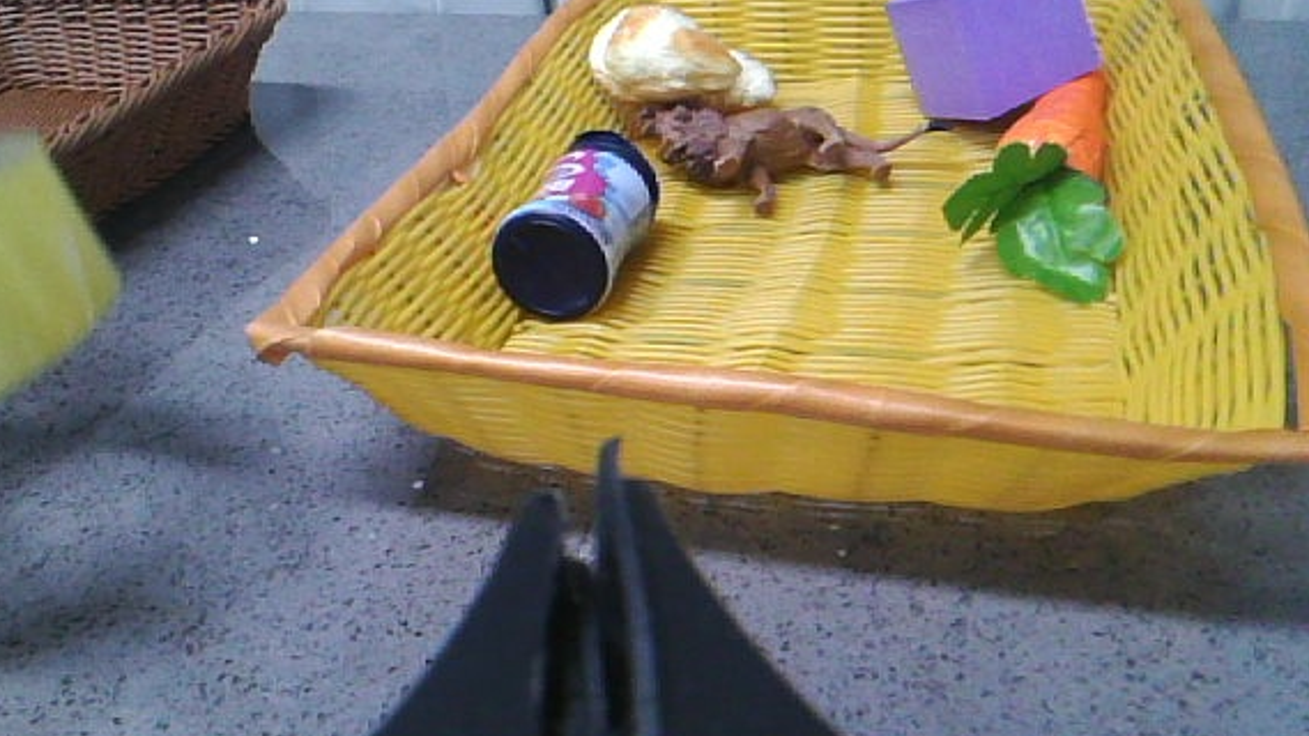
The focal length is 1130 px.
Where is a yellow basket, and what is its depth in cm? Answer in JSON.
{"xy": [758, 405], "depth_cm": 28.9}
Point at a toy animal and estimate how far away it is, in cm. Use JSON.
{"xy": [771, 148], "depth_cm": 51.2}
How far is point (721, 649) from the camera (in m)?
0.082
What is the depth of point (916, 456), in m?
0.297
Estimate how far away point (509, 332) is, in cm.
43.1
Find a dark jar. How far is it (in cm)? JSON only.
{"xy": [578, 226], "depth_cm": 41.5}
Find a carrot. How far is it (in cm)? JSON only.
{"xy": [1059, 166], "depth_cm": 44.2}
